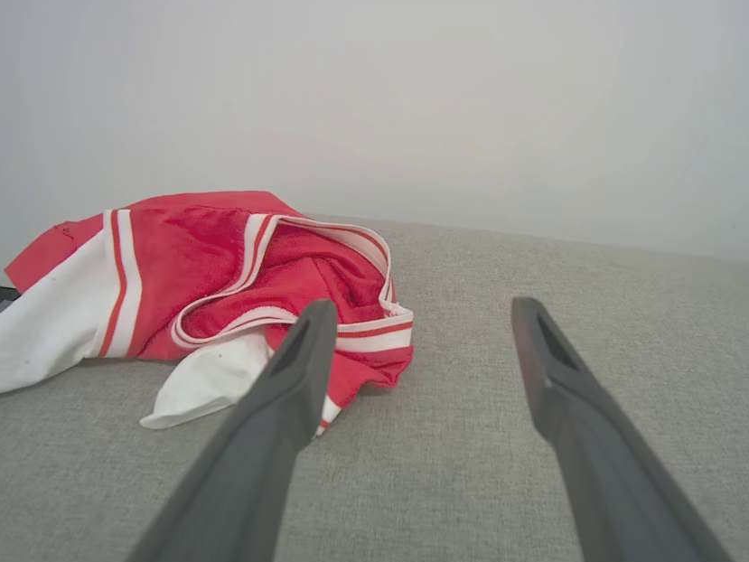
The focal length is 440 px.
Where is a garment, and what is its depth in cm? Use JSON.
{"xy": [176, 278], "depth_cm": 25.7}
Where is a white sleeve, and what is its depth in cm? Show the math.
Position in the image: (20, 348)
Endpoints: (7, 307), (55, 374)
Span in pixels = sqrt((55 - 7)^2 + (374 - 307)^2) = 82 px
Actual span: about 4.6 cm
Depth = focal length * actual span / span in pixels = 440 * 4.6 / 82 = 24.7 cm
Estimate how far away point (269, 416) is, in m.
0.072
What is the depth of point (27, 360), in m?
0.237
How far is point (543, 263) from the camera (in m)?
0.378
